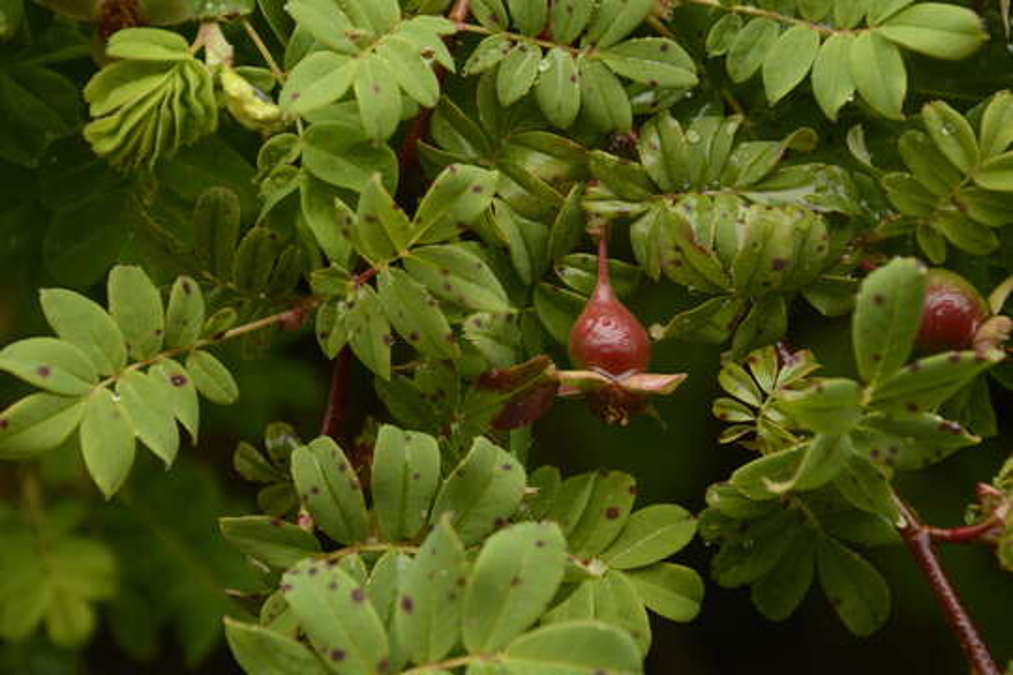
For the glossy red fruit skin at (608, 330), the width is one centimetre.
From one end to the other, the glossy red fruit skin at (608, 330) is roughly two centimetres.
